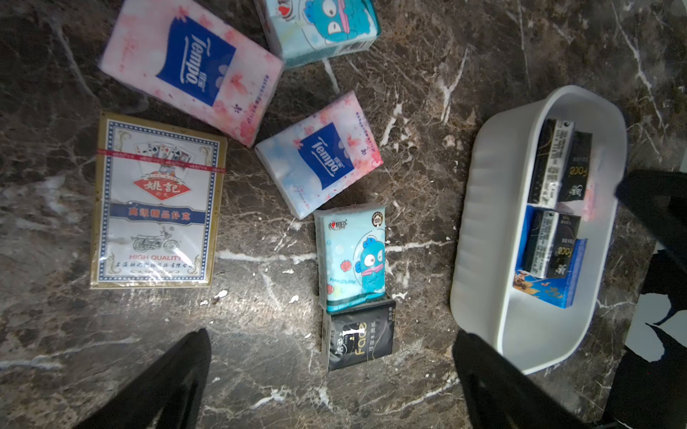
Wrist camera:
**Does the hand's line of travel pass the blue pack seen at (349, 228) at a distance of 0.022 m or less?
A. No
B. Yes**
B

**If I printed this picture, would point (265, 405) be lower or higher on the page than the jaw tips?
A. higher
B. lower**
B

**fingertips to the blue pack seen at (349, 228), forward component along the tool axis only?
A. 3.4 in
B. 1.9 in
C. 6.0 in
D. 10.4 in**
A

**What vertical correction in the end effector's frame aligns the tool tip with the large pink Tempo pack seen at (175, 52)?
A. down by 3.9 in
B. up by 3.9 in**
B

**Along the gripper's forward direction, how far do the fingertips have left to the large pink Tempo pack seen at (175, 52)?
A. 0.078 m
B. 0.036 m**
A

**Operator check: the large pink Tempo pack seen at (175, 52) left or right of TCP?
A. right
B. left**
B

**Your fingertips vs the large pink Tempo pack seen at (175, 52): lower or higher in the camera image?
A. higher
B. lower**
B

